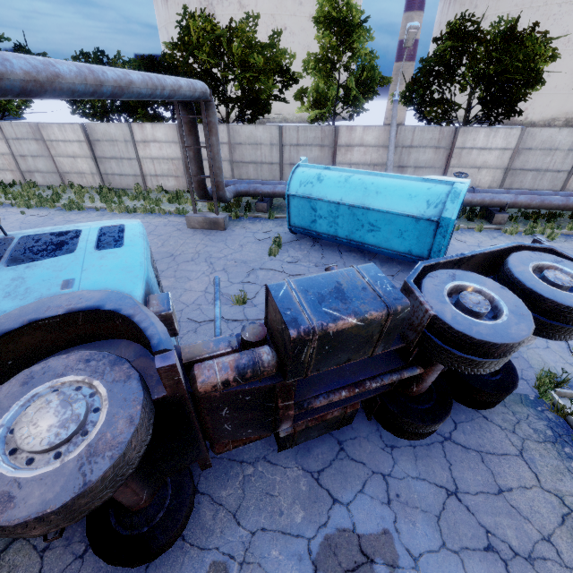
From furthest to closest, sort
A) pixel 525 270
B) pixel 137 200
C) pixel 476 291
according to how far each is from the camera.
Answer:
pixel 137 200, pixel 525 270, pixel 476 291

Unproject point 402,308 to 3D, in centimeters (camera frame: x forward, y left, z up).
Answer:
(303, -123, -23)

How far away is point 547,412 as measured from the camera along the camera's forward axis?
17.2 feet

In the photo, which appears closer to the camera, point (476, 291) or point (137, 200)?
point (476, 291)

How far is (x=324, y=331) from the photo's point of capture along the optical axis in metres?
2.76

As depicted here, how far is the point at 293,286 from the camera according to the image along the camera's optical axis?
310cm

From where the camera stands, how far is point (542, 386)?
546cm

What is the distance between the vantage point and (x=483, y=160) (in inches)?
569

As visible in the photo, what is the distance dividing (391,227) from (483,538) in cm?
732

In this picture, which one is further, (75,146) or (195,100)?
(75,146)

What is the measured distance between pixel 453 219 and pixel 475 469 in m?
5.86

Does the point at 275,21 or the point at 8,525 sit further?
the point at 275,21

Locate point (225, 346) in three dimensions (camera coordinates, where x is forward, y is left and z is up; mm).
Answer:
(3191, 683, -663)

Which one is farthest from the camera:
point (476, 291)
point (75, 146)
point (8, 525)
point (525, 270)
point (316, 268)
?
point (75, 146)

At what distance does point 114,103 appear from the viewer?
890 inches

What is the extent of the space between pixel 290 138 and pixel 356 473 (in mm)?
15232

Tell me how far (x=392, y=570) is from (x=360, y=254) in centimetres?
858

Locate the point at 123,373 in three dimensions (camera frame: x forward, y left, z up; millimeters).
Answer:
(2471, 1409, -753)

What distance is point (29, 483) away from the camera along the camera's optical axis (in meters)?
1.86

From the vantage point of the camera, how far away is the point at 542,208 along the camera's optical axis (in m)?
12.5

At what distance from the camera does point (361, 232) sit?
959cm

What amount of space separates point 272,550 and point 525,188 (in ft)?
61.8

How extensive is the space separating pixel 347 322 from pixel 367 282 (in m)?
0.64
